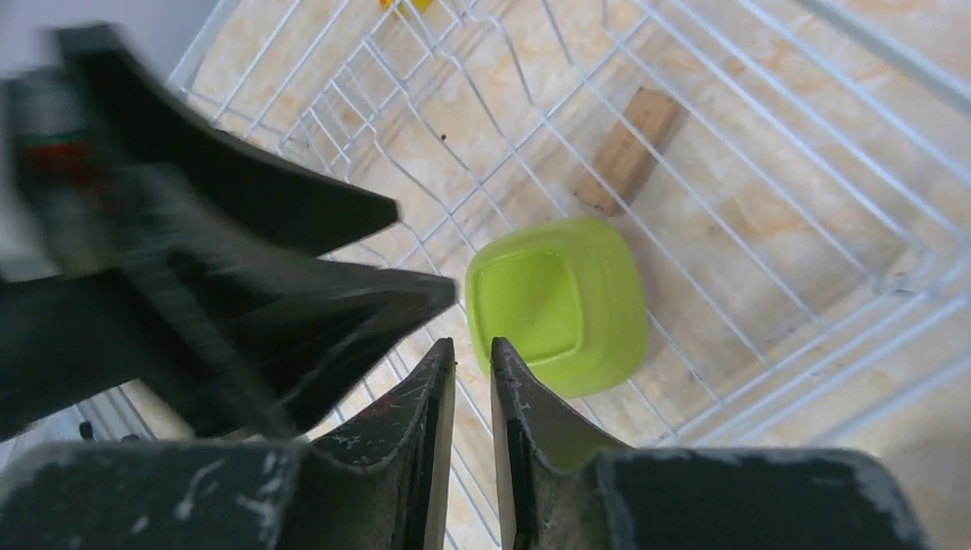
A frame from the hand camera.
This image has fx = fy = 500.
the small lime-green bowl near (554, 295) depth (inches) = 9.9
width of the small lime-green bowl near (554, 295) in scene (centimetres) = 9.5
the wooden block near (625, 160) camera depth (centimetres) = 29.4
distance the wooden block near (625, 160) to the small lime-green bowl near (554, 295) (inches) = 4.0
